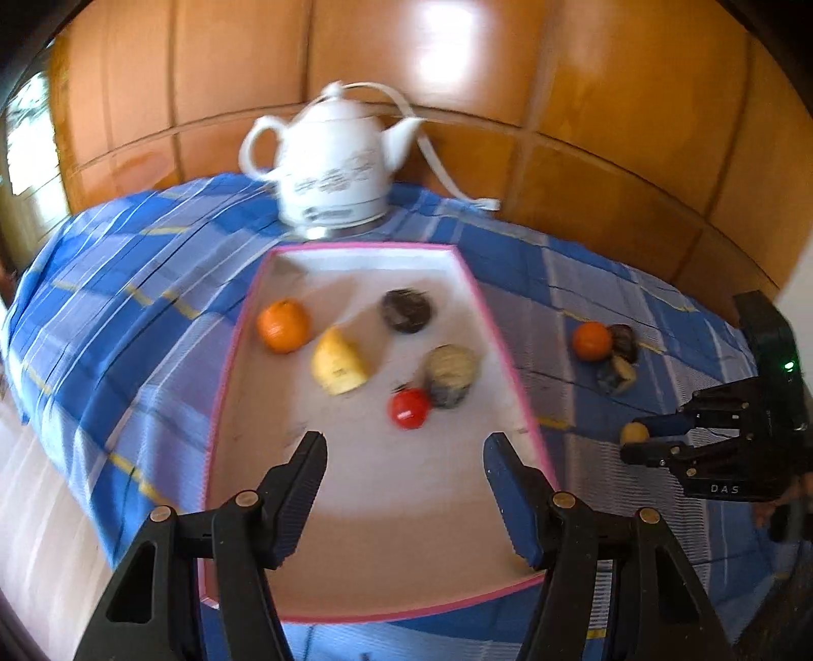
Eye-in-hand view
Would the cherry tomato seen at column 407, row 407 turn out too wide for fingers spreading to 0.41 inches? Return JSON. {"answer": true}
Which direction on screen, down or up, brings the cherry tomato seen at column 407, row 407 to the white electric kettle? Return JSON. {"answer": "up"}
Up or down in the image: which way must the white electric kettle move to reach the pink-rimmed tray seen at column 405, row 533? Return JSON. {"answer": "down"}
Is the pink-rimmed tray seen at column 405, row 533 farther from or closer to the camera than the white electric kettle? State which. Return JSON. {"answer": "closer"}
